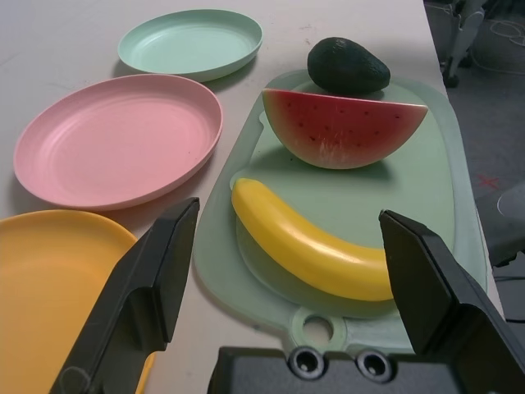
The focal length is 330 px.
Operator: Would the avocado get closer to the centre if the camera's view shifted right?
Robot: yes
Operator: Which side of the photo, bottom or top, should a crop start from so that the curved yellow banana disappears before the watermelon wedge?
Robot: bottom
